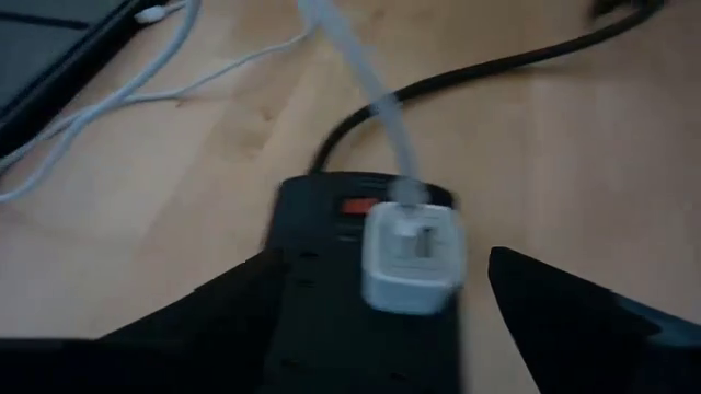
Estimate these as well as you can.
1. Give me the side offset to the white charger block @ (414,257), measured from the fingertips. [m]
0.010 m right
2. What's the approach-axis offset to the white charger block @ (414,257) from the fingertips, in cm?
1.0 cm
